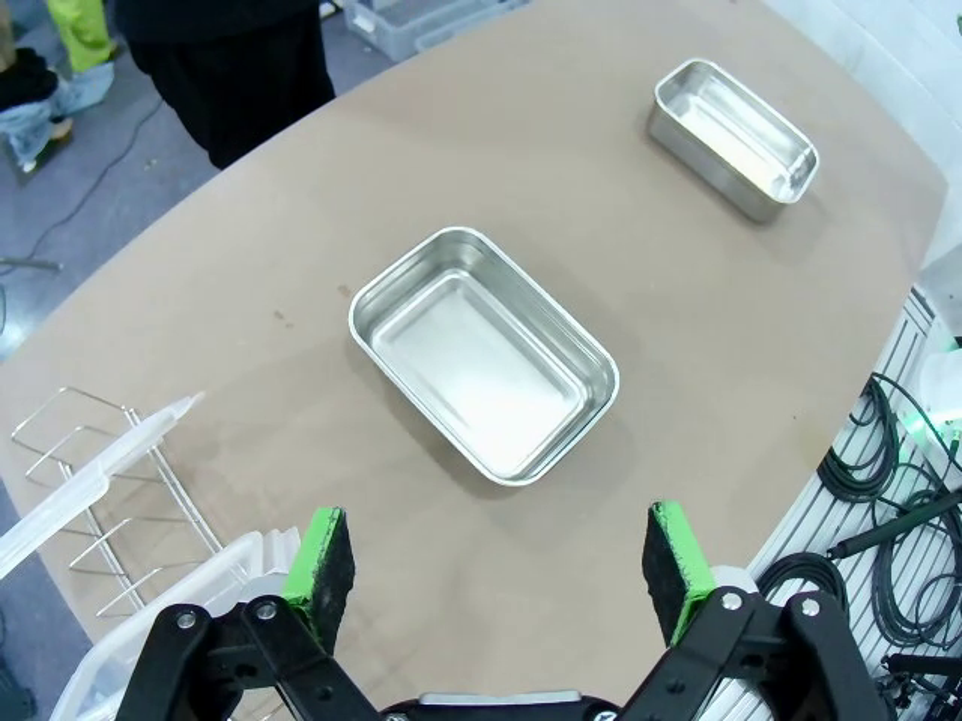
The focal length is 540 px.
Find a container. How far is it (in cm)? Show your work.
Location: (505, 374)
Endpoints: (423, 412), (543, 291)
Span in pixels = √((543 - 423)² + (412 - 291)²) = 170 px
Actual span ≈ 12.8 cm
Depth = focal length × actual span / span in pixels = 540 × 12.8 / 170 = 40.7 cm
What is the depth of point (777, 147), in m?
0.52
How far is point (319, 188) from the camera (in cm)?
47.2
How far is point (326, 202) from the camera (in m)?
0.47
